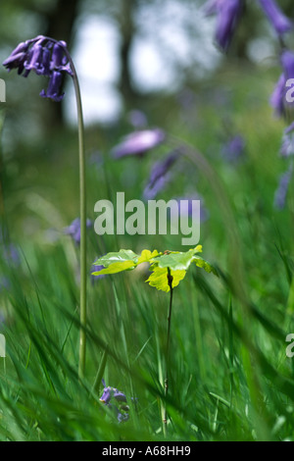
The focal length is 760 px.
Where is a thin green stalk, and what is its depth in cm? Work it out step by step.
Pixel: (82, 226)
Opposite edges: (65, 49), (82, 376)
Size in pixels = √((82 − 65)² + (376 − 49)²) = 327 px
Physical size ≈ 20.0 cm
Depth = focal length × physical size / size in pixels = 760 × 20.0 / 327 = 46.5 cm
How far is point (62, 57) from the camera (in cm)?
51.0
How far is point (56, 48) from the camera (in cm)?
50.4
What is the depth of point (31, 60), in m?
0.498
